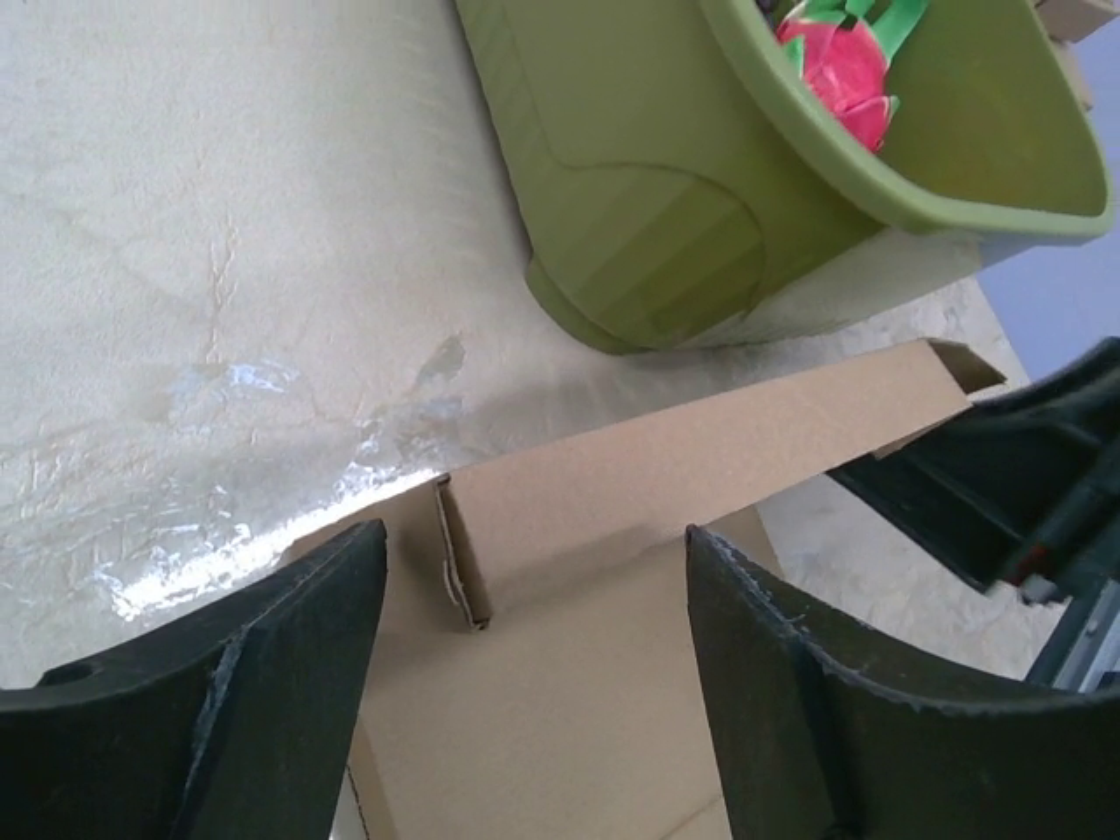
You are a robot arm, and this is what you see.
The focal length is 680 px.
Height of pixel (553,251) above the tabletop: 36 mm.
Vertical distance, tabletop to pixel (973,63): 136 mm.
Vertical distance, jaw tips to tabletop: 127 mm.
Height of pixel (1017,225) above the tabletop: 170 mm.
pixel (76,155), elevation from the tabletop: 0 mm.
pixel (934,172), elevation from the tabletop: 96 mm.
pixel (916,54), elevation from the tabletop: 113 mm.
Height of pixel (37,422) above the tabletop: 0 mm.
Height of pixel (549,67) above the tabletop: 79 mm.
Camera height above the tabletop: 257 mm.
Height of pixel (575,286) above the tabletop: 36 mm.
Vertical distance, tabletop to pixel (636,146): 106 mm.
